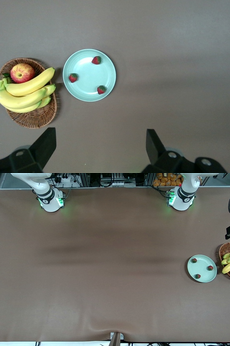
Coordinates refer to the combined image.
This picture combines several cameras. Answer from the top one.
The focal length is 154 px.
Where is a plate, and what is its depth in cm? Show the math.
Pixel: (89, 76)
Opposite edges: (62, 75), (116, 75)
Size in the image = 116 - 62 = 54 px
True size ≈ 19.8 cm
Depth = focal length × true size / size in the image = 154 × 19.8 / 54 = 56.5 cm
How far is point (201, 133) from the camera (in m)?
0.637
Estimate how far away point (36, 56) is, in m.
0.584
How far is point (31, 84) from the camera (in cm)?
51.8
